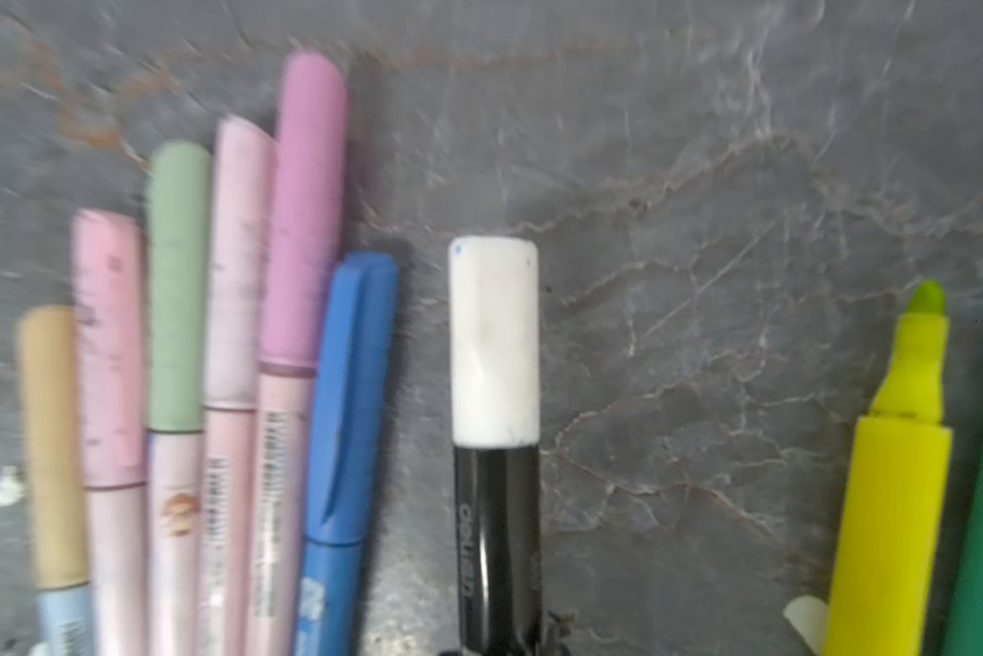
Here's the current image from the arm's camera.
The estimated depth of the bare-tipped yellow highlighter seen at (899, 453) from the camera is 9.7 centimeters.
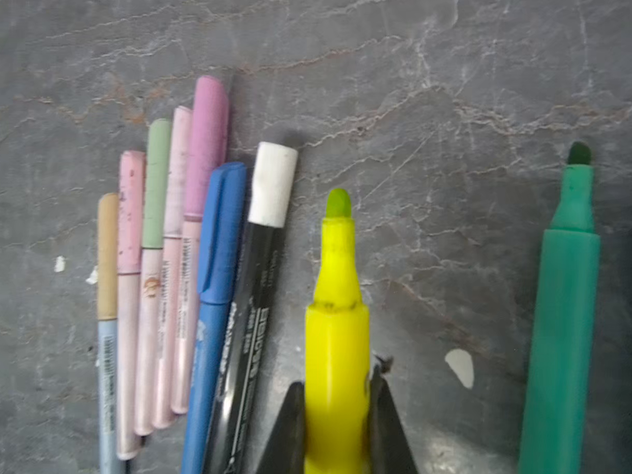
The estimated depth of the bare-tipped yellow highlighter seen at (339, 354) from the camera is 7.7 centimeters.
